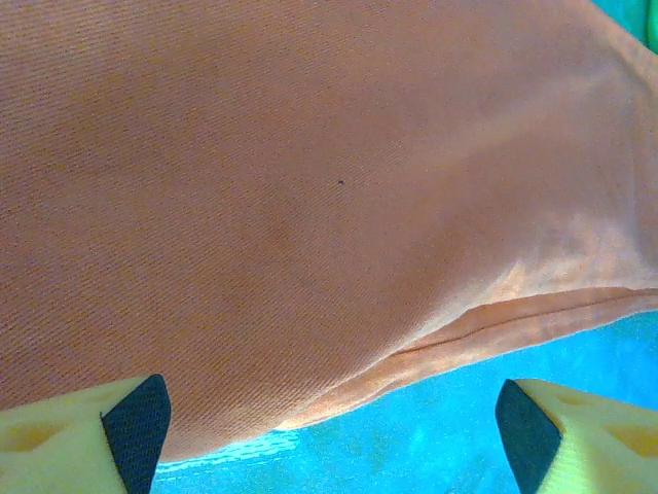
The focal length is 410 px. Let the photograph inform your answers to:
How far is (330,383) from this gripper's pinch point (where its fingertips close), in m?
0.077

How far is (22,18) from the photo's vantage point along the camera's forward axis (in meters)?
0.124

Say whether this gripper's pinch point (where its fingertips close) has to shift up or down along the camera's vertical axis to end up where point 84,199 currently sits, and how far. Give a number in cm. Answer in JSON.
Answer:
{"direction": "up", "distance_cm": 4.6}

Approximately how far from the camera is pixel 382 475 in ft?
0.728

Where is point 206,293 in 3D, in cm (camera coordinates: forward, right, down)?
(15.5, -4.7, 1.8)

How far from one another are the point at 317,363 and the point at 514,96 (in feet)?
0.771

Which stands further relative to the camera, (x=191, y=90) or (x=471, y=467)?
(x=471, y=467)

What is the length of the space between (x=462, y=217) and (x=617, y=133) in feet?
0.876

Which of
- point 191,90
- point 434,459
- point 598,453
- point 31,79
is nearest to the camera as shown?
point 598,453

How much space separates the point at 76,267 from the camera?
0.135m

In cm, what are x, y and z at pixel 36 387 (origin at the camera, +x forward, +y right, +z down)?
(12.8, -9.4, 4.5)

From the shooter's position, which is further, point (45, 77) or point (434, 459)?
point (434, 459)

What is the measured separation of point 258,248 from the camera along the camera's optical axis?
0.169 metres

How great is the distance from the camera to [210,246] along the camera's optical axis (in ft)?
0.526

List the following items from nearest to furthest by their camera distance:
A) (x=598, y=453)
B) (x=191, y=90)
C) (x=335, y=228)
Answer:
(x=598, y=453)
(x=191, y=90)
(x=335, y=228)

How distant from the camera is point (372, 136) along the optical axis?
20.7cm

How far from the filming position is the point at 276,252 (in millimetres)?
172

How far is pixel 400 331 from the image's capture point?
18.7 centimetres

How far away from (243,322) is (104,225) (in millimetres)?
60

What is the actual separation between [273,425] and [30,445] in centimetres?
10.7

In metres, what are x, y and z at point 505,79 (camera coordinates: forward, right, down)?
(0.274, 0.121, -0.114)

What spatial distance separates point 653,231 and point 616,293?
0.093 meters

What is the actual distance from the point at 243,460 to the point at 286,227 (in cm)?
10.2

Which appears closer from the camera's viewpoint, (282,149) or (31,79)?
(31,79)

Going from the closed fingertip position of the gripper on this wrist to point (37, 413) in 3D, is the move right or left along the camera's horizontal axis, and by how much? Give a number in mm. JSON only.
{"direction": "left", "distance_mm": 53}

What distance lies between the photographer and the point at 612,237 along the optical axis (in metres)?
0.355

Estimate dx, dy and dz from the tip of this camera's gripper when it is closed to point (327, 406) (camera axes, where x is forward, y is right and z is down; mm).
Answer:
(96, -2, 46)
